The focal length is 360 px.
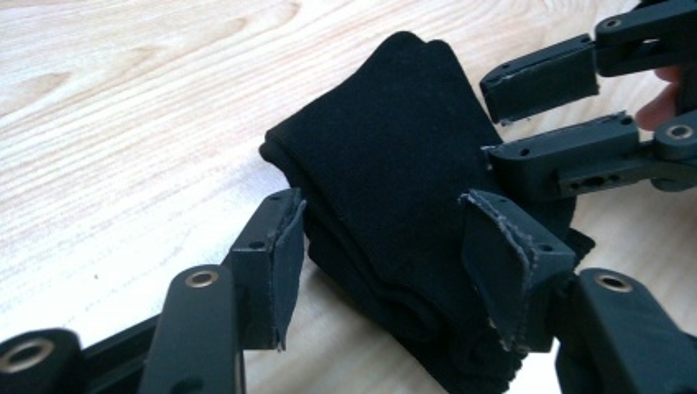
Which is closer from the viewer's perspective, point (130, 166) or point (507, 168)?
point (507, 168)

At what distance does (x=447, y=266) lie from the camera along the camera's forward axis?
90 mm

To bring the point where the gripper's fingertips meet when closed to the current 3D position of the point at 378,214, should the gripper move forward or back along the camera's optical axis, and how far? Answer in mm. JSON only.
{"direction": "back", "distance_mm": 20}

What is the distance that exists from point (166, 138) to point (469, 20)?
0.189 m

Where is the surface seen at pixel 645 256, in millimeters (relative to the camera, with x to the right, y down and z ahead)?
(122, 25, 144)

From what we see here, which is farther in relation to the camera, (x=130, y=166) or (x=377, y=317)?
(x=130, y=166)

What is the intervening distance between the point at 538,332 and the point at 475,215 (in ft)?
0.093

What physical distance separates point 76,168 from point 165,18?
0.090 meters

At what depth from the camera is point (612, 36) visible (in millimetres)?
126

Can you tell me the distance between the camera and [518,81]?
0.137 m

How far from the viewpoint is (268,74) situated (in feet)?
0.531

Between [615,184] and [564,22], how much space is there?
19.2cm

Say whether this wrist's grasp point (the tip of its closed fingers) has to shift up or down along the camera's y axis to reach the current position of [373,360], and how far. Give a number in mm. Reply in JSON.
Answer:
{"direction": "down", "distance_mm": 42}

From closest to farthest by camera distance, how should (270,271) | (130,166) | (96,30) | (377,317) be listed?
(270,271) < (377,317) < (130,166) < (96,30)

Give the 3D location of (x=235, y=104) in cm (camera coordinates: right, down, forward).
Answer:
(-4.7, -3.9, 14.9)

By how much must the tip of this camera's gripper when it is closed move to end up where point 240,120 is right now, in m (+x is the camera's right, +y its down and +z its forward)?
(-0.054, -0.038, 0.032)

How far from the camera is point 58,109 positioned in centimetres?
13.2

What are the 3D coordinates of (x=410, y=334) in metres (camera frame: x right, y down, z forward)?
(0.016, 0.034, 0.089)

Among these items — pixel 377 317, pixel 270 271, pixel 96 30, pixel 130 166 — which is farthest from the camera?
pixel 96 30

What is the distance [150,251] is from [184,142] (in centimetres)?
4.5

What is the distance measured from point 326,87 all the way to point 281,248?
0.109 meters

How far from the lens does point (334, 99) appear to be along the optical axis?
0.105 meters

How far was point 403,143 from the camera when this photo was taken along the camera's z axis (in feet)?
0.329

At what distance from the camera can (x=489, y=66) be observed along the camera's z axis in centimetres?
19.6

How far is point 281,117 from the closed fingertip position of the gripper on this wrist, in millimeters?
67

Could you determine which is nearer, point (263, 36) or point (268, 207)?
point (268, 207)

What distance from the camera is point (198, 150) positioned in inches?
5.27
